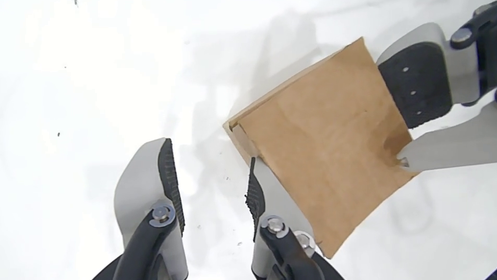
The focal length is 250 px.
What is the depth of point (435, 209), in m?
0.219
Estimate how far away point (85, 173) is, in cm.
22.6
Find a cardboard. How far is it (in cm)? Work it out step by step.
Pixel: (330, 131)
Edges: (290, 79), (375, 207)
Size in pixels = √((375 − 290)² + (207 − 79)²) = 154 px
Real size ≈ 8.2 cm
Distance = focal length × real size ÷ size in pixels = 250 × 8.2 ÷ 154 = 13.3 cm
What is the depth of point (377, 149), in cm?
12.8
